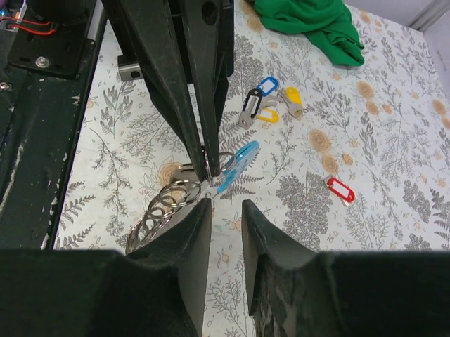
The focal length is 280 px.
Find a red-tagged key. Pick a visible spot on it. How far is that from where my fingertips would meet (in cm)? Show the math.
Where the fingertips would meet: pixel (226, 206), depth ≈ 14.9 cm
Red-tagged key: pixel (339, 190), depth ≈ 40.5 cm
Forward = object depth - fingertip depth = 40.5 - 14.9 = 25.6 cm
Right of the fingertips ≈ 16.5 cm
Down from the fingertips ≈ 0.9 cm
Straight-line distance = √(forward² + right² + down²) = √(25.6² + 16.5² + 0.9²) = 30.5 cm
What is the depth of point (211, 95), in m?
0.140
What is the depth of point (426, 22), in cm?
69.2
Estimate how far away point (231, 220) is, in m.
0.337
